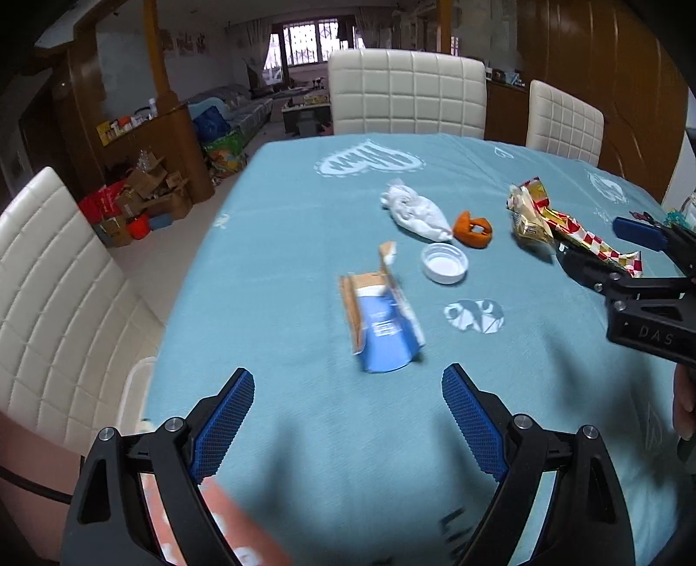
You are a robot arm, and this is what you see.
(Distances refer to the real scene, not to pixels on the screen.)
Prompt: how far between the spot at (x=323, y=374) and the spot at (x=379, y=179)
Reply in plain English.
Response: The Euclidean distance from the spot at (x=323, y=374) to the spot at (x=379, y=179) measures 270mm.

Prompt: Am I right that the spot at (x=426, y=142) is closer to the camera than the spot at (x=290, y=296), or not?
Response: Nope.

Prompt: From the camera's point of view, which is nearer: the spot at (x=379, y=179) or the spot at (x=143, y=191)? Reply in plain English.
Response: Of the spot at (x=379, y=179) and the spot at (x=143, y=191), the one in front from the camera's view is the spot at (x=379, y=179).

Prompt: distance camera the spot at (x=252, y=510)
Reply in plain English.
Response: The scene depth at the spot at (x=252, y=510) is 111mm.

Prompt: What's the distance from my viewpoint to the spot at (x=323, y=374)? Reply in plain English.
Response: The spot at (x=323, y=374) is at a depth of 169mm.

